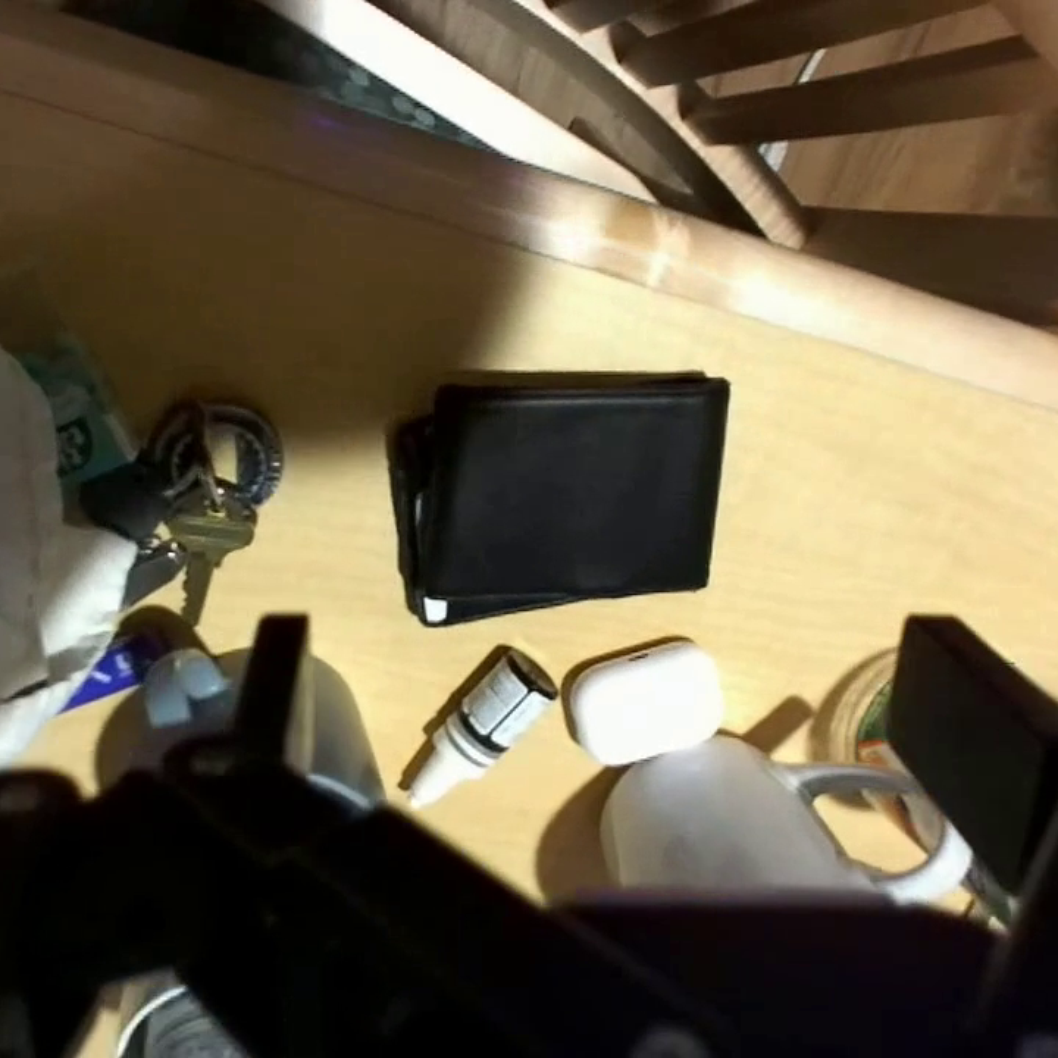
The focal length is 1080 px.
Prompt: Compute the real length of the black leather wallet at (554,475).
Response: 0.117 m

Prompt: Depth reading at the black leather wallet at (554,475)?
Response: 0.378 m

